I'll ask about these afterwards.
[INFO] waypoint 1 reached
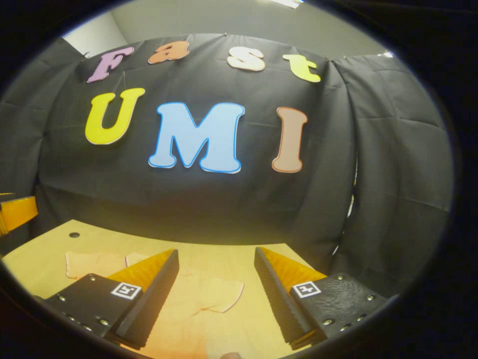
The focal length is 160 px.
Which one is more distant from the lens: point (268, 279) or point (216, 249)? Point (216, 249)
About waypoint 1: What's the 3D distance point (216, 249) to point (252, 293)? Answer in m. 0.279 m
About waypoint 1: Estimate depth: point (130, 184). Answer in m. 0.528 m
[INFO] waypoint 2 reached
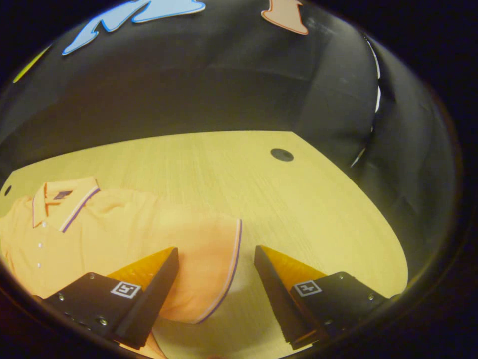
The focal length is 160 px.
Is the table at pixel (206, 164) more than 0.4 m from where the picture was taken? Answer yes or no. No
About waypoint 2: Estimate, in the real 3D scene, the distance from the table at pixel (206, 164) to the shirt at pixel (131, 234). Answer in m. 0.170 m
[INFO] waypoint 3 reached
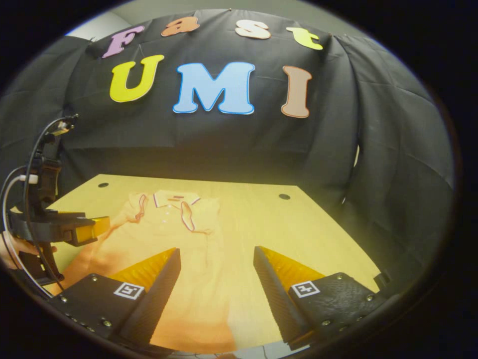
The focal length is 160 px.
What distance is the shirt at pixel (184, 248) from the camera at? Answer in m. 0.335 m
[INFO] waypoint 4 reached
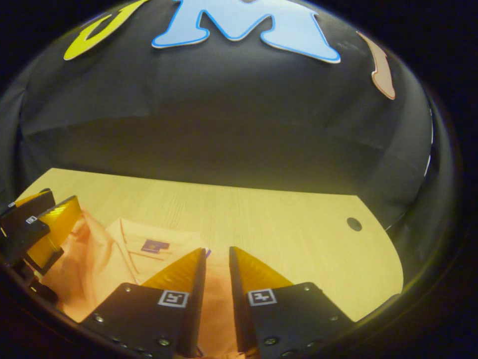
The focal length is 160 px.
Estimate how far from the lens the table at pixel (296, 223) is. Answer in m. 0.296 m
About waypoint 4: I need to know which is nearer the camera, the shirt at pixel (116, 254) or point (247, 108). The shirt at pixel (116, 254)
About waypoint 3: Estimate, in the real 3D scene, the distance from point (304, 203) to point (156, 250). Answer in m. 0.577 m
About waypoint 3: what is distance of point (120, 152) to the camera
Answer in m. 0.629 m
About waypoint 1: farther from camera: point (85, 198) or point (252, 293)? Point (85, 198)
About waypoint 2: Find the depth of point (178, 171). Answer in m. 0.238 m
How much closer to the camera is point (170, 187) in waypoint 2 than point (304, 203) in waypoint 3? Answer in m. 0.423 m
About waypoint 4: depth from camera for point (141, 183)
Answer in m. 0.322 m
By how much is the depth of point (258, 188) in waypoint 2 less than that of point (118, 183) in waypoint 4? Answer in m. 0.070 m
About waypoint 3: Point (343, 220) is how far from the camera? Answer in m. 0.711 m
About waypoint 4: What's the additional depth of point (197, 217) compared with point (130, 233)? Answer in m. 0.079 m
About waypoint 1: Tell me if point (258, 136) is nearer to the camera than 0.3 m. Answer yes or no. No
